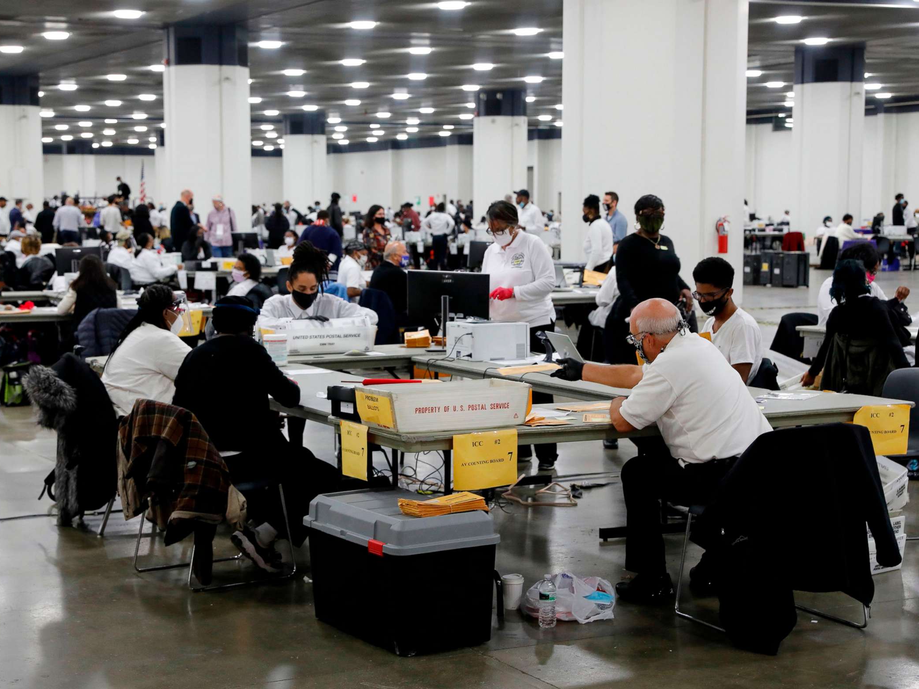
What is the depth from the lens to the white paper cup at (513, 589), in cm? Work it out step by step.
Opposite edges: (512, 573), (515, 609)
True span across the view ≈ 12.7 cm
Apparent span = √((515 - 512)² + (609 - 573)²) = 36 px
Focal length ≈ 1270 px
Distance = focal length · true span / apparent span = 1270 · 12.7 / 36 = 448.0 cm
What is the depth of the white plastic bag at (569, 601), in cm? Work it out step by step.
Opposite edges: (524, 593), (614, 604)
True span across the view ≈ 31.1 cm
Apparent span = √((614 - 524)² + (604 - 593)²) = 91 px
Distance = focal length · true span / apparent span = 1270 · 31.1 / 91 = 434.0 cm
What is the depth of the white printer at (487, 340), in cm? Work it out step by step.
Opposite edges: (447, 339), (529, 342)
True span across the view ≈ 38.9 cm
Apparent span = √((529 - 447)² + (342 - 339)²) = 82 px
Distance = focal length · true span / apparent span = 1270 · 38.9 / 82 = 602.5 cm
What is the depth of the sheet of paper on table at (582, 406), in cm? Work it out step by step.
Opposite edges: (555, 408), (610, 404)
True span across the view ≈ 20.7 cm
Apparent span = √((610 - 555)² + (408 - 404)²) = 55 px
Distance = focal length · true span / apparent span = 1270 · 20.7 / 55 = 478.0 cm
